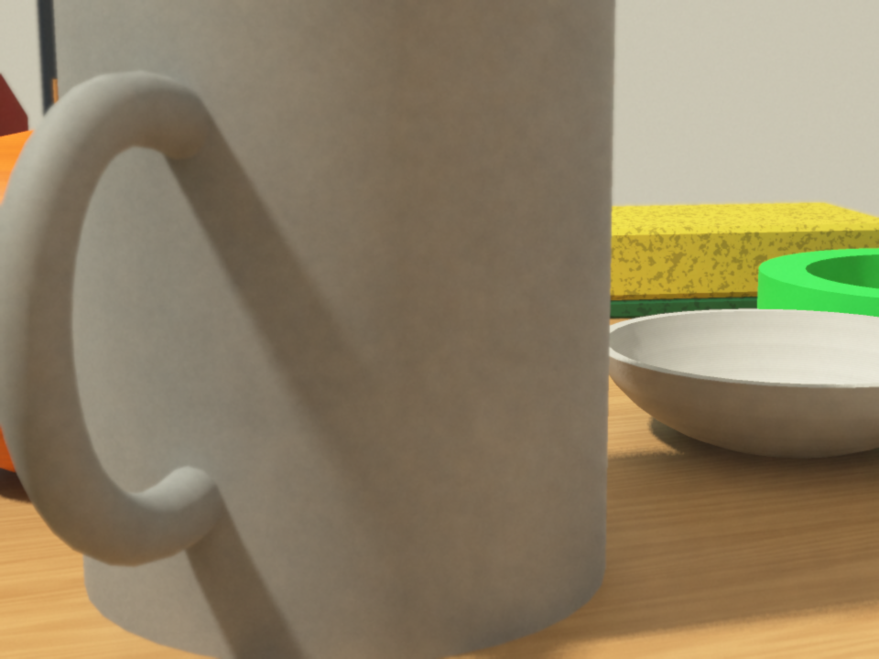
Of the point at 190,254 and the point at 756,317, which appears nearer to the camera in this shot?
the point at 190,254

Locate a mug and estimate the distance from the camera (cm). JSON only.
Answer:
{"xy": [318, 318], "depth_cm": 20.4}

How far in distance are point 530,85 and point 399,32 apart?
2.2 centimetres

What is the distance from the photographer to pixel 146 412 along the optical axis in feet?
0.708

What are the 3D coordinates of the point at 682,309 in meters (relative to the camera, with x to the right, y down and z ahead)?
(0.080, -0.006, 0.483)

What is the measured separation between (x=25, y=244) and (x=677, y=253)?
1.083 feet

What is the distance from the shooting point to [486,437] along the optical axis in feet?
0.703

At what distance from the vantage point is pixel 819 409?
0.969 feet

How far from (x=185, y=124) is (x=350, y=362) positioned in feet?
0.130

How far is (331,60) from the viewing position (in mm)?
198

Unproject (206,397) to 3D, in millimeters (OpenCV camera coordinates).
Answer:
(-33, 10, 210)

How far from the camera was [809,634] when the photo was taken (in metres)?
0.225

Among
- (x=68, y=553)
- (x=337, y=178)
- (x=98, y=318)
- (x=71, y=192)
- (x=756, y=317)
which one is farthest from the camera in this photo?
(x=756, y=317)

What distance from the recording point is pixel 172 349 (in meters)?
0.211

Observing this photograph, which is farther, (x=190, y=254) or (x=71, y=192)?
(x=190, y=254)

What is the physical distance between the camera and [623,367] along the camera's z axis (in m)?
0.318

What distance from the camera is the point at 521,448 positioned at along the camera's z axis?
8.60 inches

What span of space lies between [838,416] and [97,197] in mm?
157
